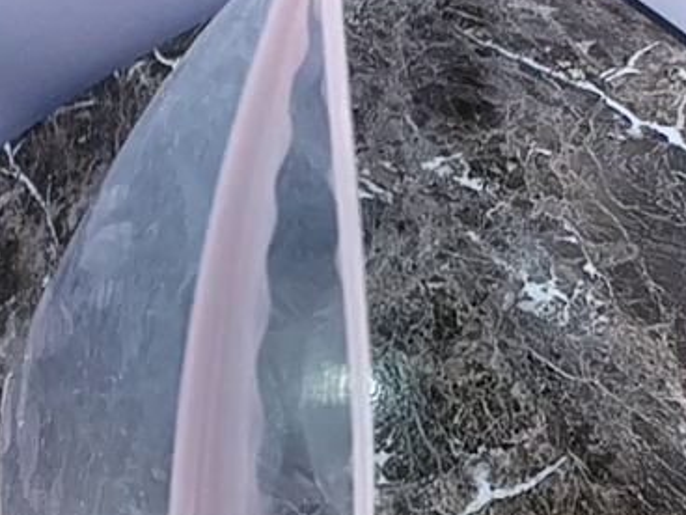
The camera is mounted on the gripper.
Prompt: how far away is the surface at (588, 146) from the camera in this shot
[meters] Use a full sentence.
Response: The estimated depth of the surface at (588, 146) from the camera is 0.404 meters.

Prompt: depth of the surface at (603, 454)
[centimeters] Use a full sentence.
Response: The estimated depth of the surface at (603, 454) from the camera is 29.9 centimeters.

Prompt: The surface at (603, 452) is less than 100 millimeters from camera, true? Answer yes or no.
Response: no

